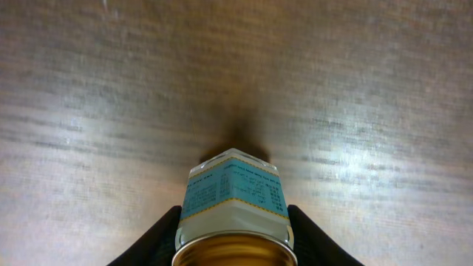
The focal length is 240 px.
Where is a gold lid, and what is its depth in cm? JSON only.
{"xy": [232, 248], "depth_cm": 6.9}
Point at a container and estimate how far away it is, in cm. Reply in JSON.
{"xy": [235, 230], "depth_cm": 6.8}
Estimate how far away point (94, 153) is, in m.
0.110
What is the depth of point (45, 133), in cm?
10.4
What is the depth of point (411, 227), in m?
0.141
